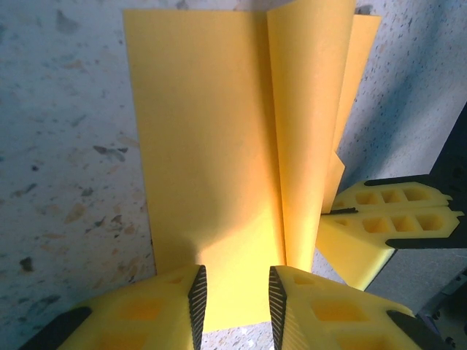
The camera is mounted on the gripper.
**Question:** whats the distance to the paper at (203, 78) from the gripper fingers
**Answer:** 2.5 in

